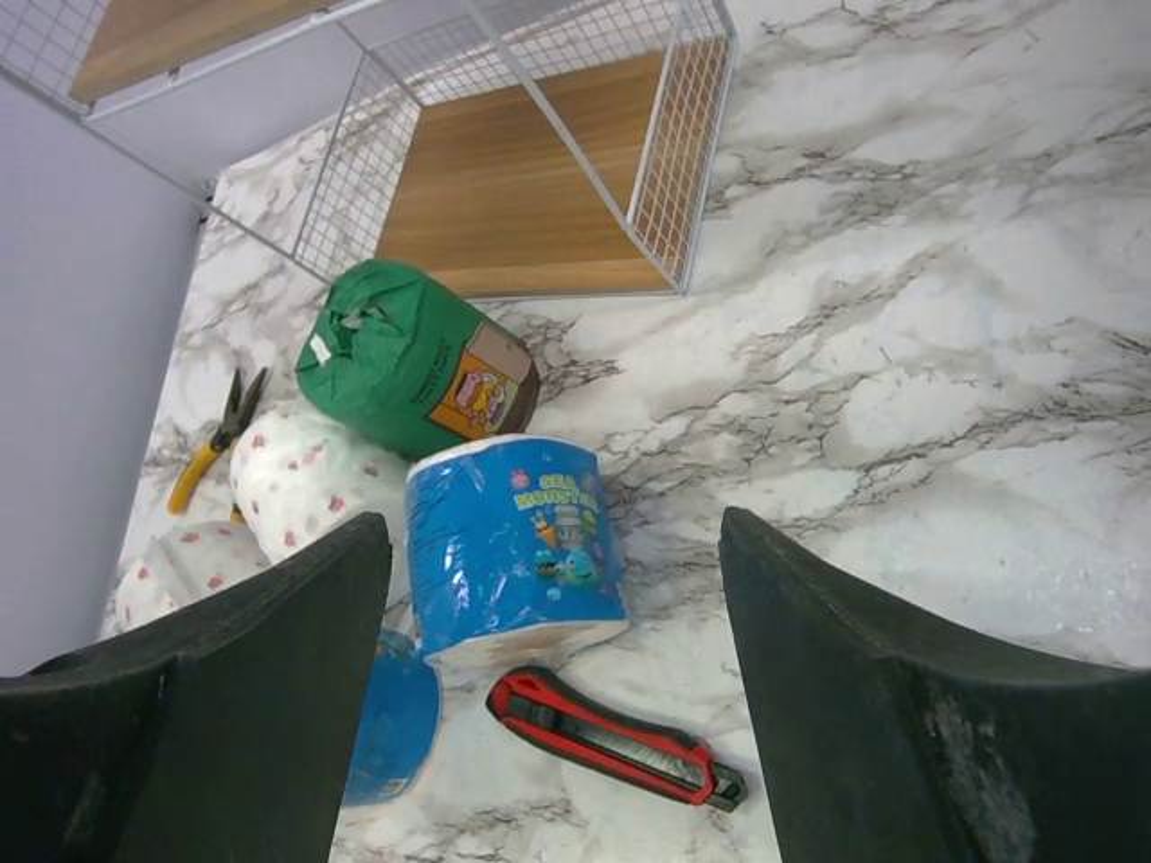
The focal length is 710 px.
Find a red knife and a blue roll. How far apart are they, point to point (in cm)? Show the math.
Red knife: pixel (657, 759), depth ≈ 36.7 cm
Blue roll: pixel (513, 558), depth ≈ 34.1 cm
Offset in the image plane ≈ 13.2 cm
Depth offset = 36.7 - 34.1 = 2.6 cm
Distance = √(offset in the image plane² + depth offset²) = √(13.2² + 2.6²) = 13.5 cm
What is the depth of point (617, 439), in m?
0.45
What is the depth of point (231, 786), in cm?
8.2
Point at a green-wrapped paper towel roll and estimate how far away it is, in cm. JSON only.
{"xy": [405, 364], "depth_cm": 39.3}
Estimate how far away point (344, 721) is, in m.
0.12
